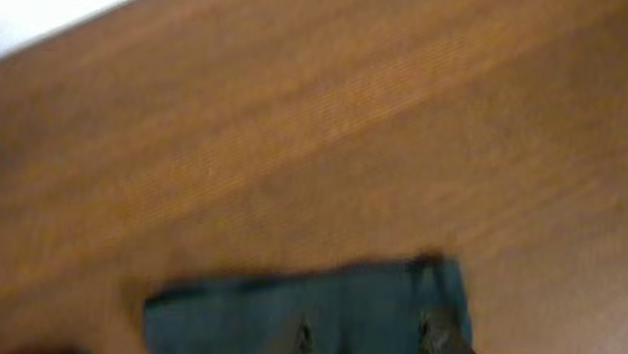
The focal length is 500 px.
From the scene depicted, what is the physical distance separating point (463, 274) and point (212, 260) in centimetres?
15.0

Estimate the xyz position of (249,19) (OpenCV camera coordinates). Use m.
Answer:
(-0.041, -0.103, 0.331)

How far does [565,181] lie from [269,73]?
0.195 meters

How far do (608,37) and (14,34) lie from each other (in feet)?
1.247

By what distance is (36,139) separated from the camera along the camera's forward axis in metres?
0.341

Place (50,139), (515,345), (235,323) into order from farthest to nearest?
(50,139)
(235,323)
(515,345)

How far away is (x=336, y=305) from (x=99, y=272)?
0.480 feet

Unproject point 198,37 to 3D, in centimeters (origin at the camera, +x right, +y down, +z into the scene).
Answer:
(-7.4, -9.1, 33.5)

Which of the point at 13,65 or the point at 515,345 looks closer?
the point at 515,345

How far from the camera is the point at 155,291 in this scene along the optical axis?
0.316 meters

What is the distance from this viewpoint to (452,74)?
30.7cm

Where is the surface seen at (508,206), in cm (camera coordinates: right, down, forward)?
(11.6, 1.8, 29.1)

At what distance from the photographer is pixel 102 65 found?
1.122 feet

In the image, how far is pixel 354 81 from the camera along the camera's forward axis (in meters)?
0.315

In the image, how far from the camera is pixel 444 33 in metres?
0.311

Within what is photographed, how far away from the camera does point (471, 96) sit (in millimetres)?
303

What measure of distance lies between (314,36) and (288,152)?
0.254 ft

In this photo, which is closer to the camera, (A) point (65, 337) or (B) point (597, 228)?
(B) point (597, 228)

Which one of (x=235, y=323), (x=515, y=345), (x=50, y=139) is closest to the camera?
(x=515, y=345)

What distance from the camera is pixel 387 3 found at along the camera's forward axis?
31.9 cm

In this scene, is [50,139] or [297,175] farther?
[50,139]

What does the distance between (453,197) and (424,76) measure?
0.078 metres

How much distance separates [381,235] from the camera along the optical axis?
0.300 meters
